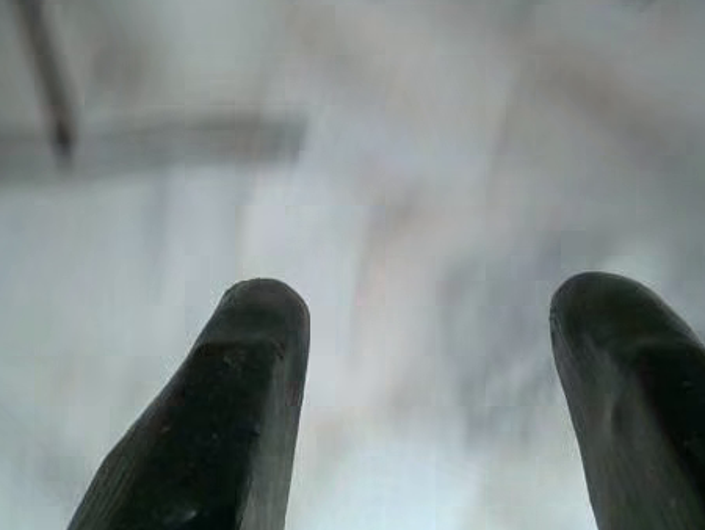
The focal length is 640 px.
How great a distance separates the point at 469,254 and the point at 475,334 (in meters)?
0.088

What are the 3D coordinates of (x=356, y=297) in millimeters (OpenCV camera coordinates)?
(5, 36, 709)

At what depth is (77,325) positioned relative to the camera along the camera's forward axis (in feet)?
2.636

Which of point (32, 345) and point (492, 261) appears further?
point (32, 345)

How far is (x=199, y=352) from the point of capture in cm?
7.5

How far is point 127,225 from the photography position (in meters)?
0.809

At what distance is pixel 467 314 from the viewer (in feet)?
2.230

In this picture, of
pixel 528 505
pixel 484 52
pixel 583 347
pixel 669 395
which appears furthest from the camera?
pixel 484 52

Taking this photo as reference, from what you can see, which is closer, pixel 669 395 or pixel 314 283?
pixel 669 395

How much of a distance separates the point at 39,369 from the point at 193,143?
0.340 m

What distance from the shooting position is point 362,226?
72.5cm

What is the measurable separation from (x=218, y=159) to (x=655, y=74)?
1.782 feet

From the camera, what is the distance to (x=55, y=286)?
2.688 feet

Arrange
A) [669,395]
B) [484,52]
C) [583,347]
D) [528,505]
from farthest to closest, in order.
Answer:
1. [484,52]
2. [528,505]
3. [583,347]
4. [669,395]

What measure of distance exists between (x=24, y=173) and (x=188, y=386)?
897 millimetres

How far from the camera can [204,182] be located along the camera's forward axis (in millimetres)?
792

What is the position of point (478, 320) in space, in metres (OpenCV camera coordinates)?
(0.136, 0.060, 0.676)

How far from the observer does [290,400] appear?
0.275 ft

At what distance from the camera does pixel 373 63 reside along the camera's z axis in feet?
2.565

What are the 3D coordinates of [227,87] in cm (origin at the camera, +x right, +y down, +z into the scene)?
(-15.5, -22.2, 80.8)

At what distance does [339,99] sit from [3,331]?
515mm

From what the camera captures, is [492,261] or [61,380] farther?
[61,380]

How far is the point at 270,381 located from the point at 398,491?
2.117ft
